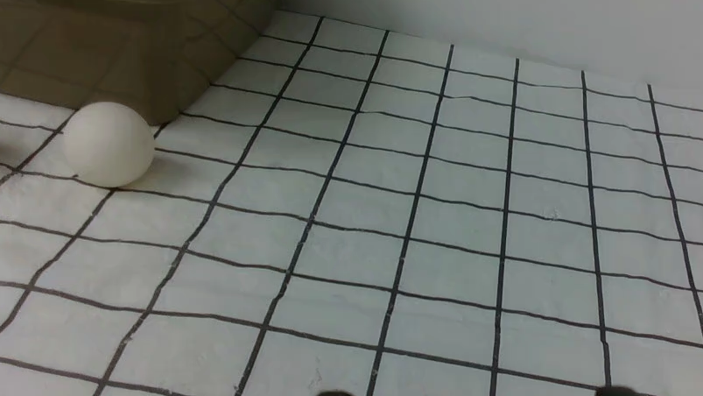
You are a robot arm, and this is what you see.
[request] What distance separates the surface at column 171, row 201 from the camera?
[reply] ~39.9 centimetres
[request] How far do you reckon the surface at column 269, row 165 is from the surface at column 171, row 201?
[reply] ~5.8 centimetres
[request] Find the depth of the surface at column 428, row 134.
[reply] ~47.4 centimetres
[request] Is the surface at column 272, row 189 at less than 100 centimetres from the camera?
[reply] yes
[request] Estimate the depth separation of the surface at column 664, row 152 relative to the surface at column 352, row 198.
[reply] ~6.7 centimetres
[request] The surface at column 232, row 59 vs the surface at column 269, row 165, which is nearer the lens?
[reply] the surface at column 269, row 165
